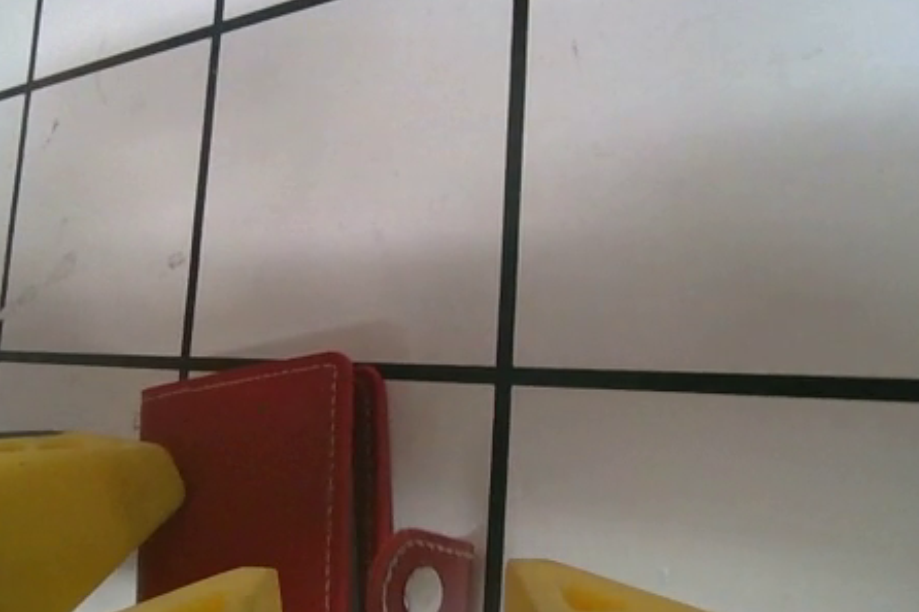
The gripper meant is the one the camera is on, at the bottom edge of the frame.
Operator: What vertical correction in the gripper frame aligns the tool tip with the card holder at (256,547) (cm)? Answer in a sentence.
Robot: The gripper should go 5.9 cm down.
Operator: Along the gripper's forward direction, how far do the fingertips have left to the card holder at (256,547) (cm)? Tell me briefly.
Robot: 7.3 cm forward.
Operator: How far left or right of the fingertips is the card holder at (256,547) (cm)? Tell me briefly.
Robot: Should be 2.9 cm left.
